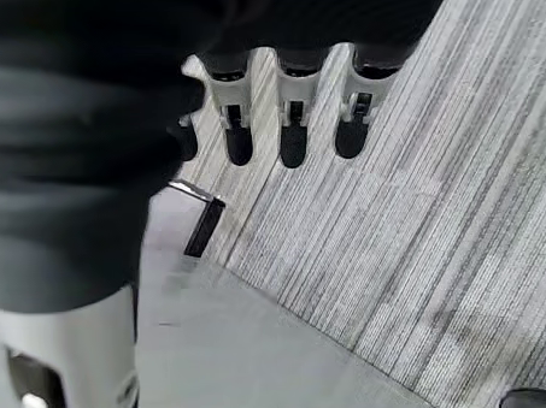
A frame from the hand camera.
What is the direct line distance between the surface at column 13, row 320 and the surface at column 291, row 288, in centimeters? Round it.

63 cm

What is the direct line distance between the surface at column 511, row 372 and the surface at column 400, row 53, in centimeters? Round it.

54 cm

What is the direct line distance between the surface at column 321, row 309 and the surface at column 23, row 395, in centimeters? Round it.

60 cm

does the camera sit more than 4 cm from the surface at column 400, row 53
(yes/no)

yes

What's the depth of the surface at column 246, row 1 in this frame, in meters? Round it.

0.07 m

